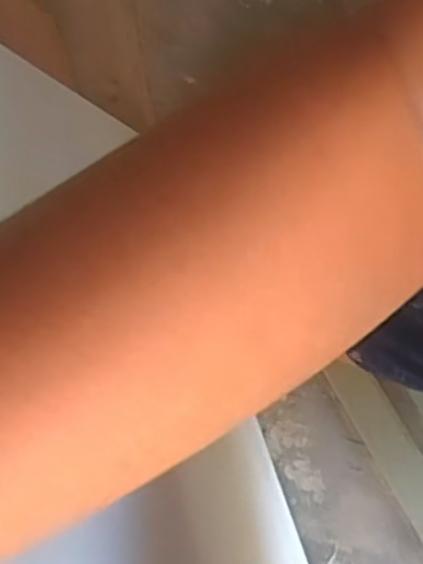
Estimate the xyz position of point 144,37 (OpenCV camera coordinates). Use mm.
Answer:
(-79, -286, 770)

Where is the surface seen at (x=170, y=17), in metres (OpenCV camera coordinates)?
(-0.050, -0.315, 0.781)

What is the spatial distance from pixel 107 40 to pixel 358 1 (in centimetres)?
29.6

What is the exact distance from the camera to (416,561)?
58.6 centimetres

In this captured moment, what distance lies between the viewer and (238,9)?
30.64 inches

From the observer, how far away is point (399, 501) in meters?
0.60

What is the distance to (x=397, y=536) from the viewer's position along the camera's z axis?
0.59 metres

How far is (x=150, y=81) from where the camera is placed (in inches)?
29.63

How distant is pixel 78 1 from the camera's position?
0.76 meters

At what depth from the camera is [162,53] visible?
765 mm

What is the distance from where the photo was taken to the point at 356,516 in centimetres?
60.1

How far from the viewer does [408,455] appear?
606mm

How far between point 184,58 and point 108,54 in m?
0.09

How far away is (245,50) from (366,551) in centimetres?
52.6

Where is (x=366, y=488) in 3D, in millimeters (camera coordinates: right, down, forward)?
(136, 176, 605)
